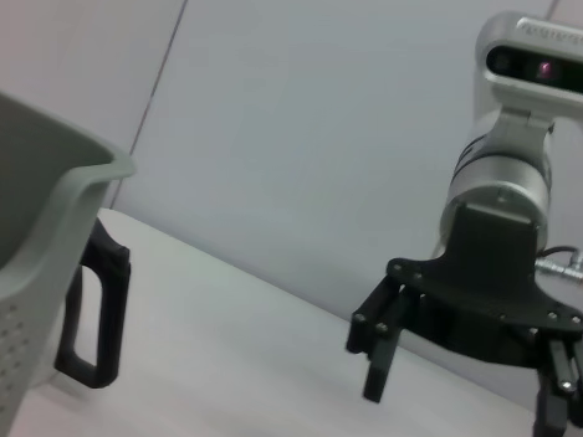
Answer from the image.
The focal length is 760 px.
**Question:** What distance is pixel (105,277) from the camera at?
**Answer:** 0.465 metres

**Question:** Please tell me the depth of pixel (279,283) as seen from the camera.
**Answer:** 0.932 metres

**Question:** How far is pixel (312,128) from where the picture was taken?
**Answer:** 0.896 metres

